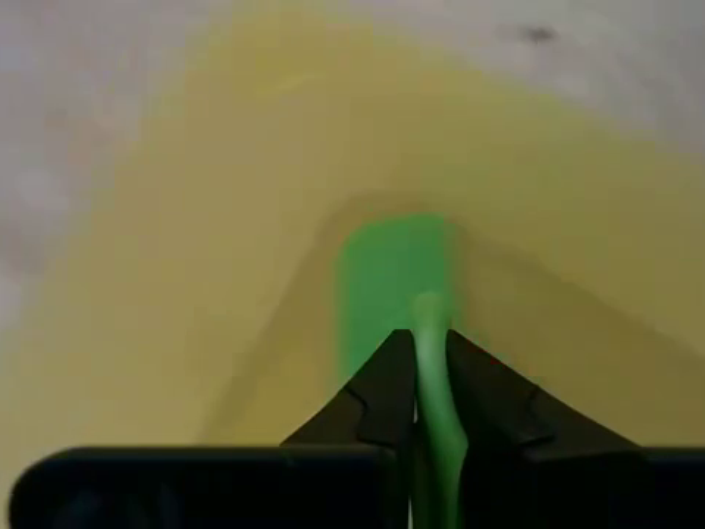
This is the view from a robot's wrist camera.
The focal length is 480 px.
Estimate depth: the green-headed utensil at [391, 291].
0.134 m

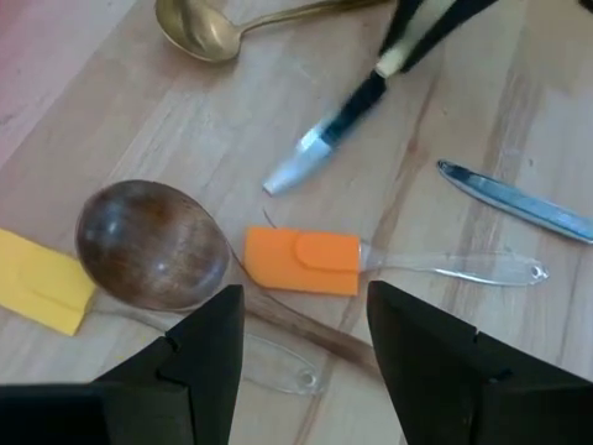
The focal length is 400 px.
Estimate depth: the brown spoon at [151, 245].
0.175 m

